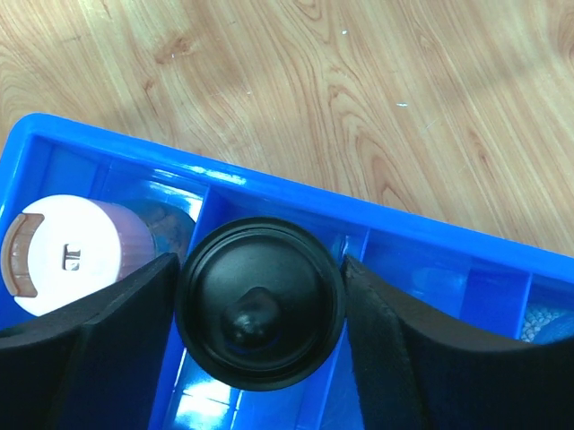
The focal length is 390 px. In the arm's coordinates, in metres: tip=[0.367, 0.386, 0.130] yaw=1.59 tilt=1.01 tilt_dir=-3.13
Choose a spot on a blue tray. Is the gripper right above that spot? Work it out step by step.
Blue tray: pixel (480, 284)
Going straight down, the gripper lands at: (256, 262)
Gap right in the picture ≈ 0.129 m
Gap up in the picture ≈ -0.011 m
Picture right, in the arm's axes = (cos(yaw), sin(yaw)) = (cos(1.59), sin(1.59)) = (-0.019, 1.000)
Picture up, in the arm's axes = (-sin(yaw), cos(yaw)) = (-1.000, -0.019)
Move = gap right * picture right + gap up * picture up = 0.129 * (-0.019, 1.000) + (-0.011) * (-1.000, -0.019) = (0.009, 0.129) m
Goal = tip + move = (0.367, 0.386) + (0.009, 0.129) = (0.376, 0.515) m
Distance to move = sqrt(0.009^2 + 0.129^2) = 0.129 m
Lined up (within 0.02 m)? 0.129 >= 0.02, so no
